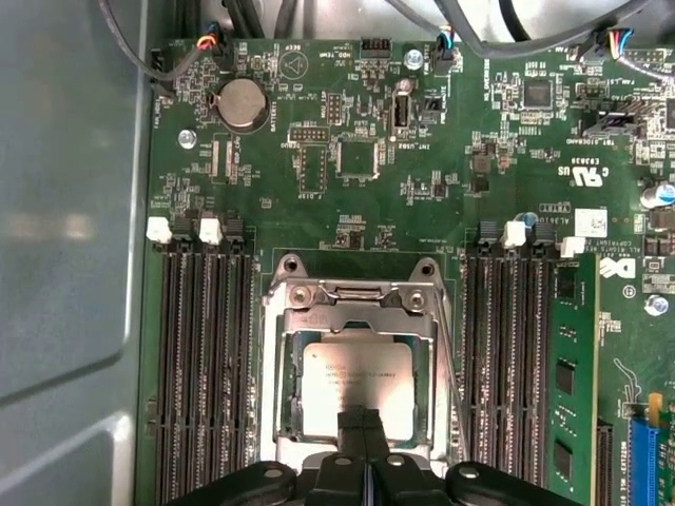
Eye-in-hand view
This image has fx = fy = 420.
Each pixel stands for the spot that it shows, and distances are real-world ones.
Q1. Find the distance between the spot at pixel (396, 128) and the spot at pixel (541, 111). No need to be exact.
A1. approx. 0.06 metres

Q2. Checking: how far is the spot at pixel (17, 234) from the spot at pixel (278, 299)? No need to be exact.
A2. approx. 0.09 metres

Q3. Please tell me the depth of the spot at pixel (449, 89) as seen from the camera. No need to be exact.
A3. approx. 0.17 metres

